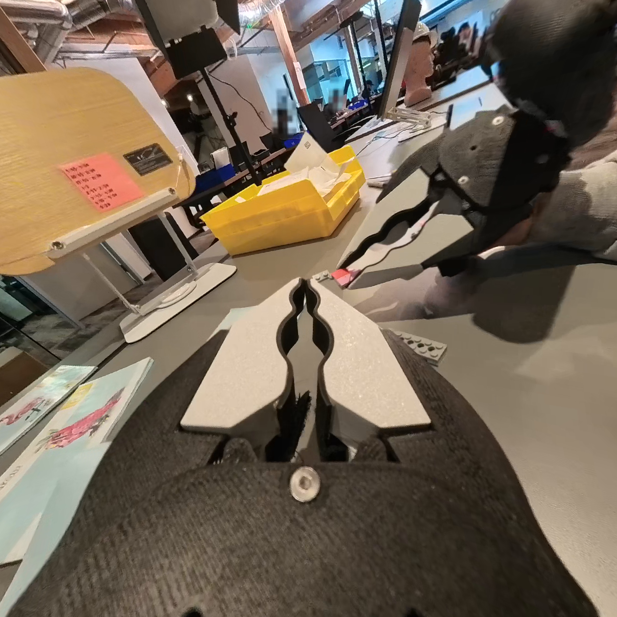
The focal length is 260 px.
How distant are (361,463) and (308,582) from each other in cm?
2.1

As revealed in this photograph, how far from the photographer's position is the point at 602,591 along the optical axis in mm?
90

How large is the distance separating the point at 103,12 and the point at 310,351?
4854 mm

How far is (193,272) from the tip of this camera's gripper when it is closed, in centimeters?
48.3

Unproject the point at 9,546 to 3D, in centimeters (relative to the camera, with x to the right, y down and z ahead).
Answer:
(-22.4, 17.8, 19.4)

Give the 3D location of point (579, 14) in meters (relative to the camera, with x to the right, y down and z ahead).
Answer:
(0.098, -0.106, 0.093)

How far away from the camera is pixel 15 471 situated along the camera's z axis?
0.867 feet

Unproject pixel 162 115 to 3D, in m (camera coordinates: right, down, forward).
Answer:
(-2.729, -3.592, 4.827)

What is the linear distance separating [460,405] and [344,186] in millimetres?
492

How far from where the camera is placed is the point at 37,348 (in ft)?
8.993

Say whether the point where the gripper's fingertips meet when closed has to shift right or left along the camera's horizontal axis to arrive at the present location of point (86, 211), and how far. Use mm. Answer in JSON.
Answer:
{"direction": "left", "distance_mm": 339}

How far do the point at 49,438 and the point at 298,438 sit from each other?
313 millimetres

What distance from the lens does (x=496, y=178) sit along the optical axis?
172 mm

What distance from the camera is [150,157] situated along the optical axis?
462 millimetres

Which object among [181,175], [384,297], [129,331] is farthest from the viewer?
[181,175]

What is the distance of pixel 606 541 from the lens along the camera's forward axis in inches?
3.85

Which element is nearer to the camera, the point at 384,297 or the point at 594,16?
the point at 594,16

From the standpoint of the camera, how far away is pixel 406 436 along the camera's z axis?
2.48 inches

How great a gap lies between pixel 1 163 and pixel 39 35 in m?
3.903

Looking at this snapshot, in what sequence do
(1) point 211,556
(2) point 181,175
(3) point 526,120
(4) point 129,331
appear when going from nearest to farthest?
(1) point 211,556, (3) point 526,120, (4) point 129,331, (2) point 181,175

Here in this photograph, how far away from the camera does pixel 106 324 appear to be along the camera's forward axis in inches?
118.41

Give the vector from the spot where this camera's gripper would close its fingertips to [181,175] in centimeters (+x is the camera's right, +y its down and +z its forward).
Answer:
(-24.2, -23.7, 33.9)

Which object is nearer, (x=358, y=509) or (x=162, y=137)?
(x=358, y=509)

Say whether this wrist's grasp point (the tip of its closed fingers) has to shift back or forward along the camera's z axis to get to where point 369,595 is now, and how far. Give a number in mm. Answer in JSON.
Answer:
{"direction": "back", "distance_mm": 114}

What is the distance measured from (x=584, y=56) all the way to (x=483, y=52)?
44 millimetres

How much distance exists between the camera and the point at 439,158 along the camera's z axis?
0.624 ft

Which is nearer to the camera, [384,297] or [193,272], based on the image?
[384,297]
